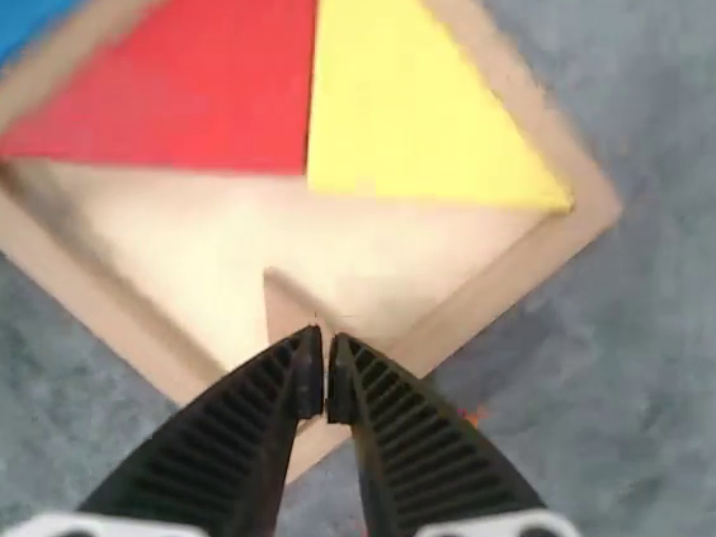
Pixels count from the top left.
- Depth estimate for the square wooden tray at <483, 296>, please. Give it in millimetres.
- About 160 mm
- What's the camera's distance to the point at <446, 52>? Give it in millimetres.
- About 139 mm
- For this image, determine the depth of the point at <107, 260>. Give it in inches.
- About 5.7 in
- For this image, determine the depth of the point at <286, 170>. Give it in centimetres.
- About 14.0 cm
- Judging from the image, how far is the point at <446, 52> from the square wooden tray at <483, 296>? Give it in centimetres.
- About 6.5 cm
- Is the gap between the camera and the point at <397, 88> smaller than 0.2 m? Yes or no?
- Yes
